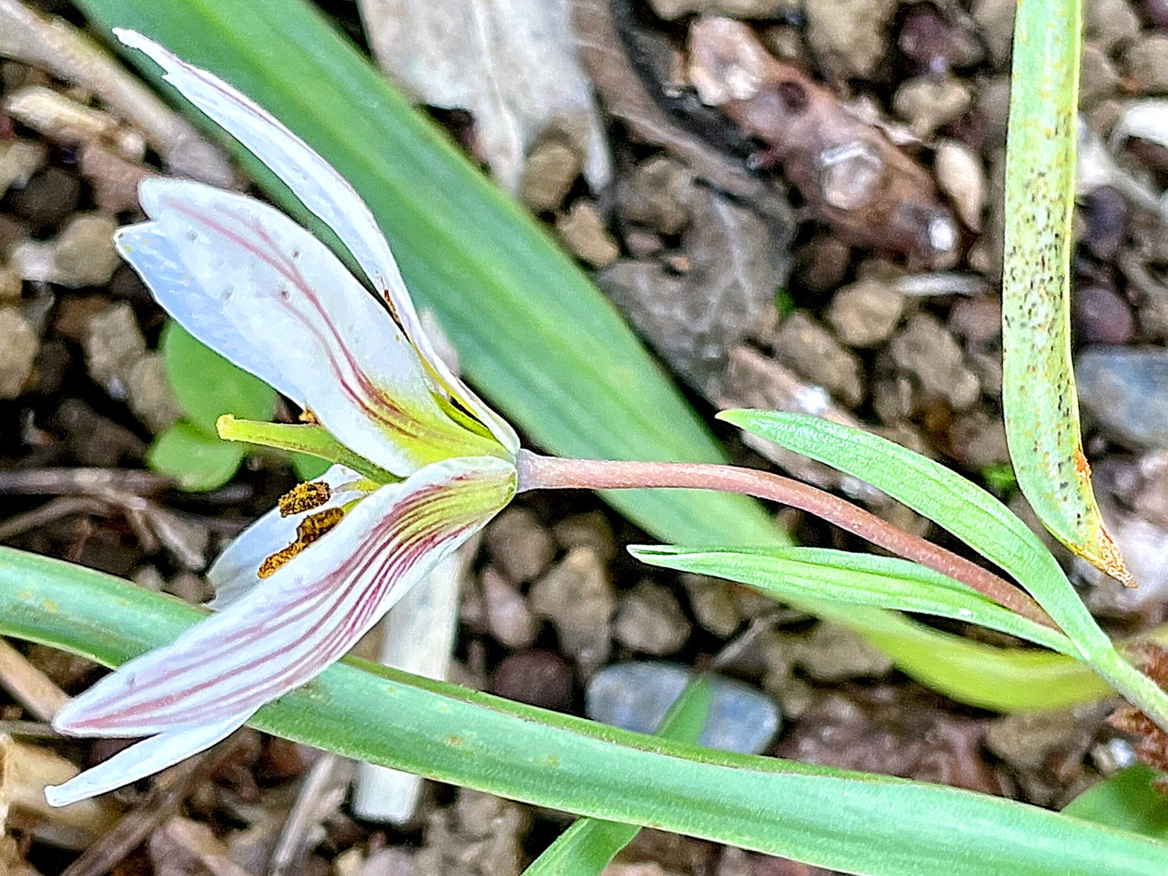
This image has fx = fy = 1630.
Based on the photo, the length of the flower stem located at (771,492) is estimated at 0.02 m.
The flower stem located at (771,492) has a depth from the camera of 0.07 m.
